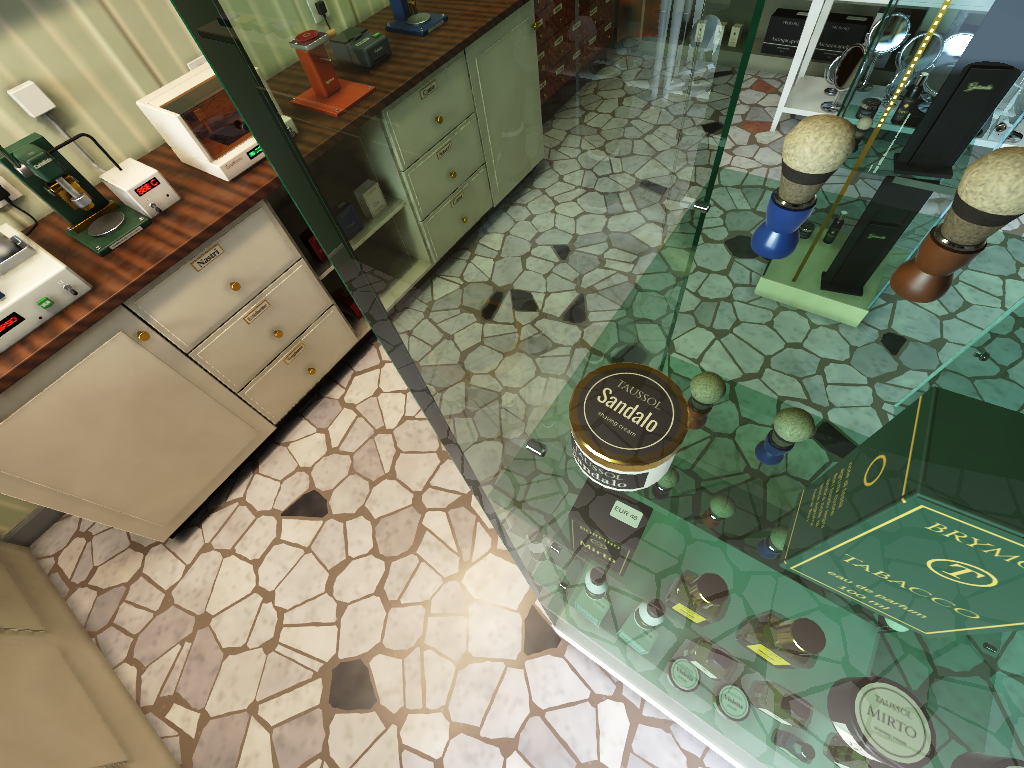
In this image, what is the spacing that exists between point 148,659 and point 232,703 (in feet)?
1.218

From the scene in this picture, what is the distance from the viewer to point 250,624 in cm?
153.1

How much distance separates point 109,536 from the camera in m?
1.777

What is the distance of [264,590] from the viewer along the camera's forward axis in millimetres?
1586

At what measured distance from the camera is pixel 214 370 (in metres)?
1.514

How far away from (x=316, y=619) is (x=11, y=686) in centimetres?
74.1

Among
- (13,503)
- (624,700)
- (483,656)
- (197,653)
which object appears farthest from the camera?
(13,503)

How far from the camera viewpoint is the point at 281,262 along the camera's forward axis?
1.545 m

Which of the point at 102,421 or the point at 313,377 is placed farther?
the point at 313,377

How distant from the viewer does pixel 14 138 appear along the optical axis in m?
1.326

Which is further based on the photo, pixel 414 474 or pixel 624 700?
pixel 414 474

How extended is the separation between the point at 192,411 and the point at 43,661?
81.8 cm

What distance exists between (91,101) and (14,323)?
0.828 meters

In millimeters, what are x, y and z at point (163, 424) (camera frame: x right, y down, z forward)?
(-1127, 131, 1443)

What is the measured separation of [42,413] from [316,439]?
844 mm

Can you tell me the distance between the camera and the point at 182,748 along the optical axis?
136.4 centimetres

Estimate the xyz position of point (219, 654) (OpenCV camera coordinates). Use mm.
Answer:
(-978, 905, 1492)

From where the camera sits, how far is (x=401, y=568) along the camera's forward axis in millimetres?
1566

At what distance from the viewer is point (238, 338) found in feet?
5.031

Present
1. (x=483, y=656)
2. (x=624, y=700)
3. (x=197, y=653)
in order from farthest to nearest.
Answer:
(x=197, y=653) → (x=483, y=656) → (x=624, y=700)

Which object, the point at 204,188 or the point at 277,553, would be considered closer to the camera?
the point at 204,188

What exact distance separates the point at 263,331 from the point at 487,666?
1.356 metres

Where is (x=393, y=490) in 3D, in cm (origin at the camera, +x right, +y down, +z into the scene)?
(-45.9, 41.2, 172.7)
